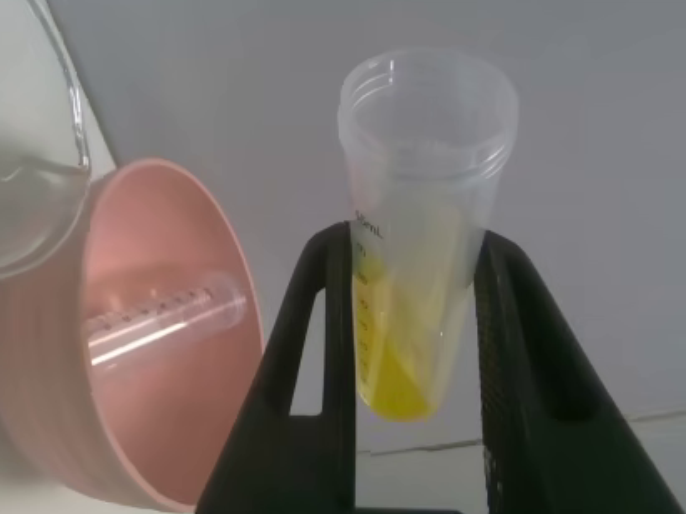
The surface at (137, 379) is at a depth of 27.2 cm.
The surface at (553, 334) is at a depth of 9.0 cm.
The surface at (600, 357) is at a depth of 35.8 cm.
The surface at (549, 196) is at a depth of 31.5 cm.
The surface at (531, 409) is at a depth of 7.8 cm.
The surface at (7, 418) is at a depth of 18.7 cm.
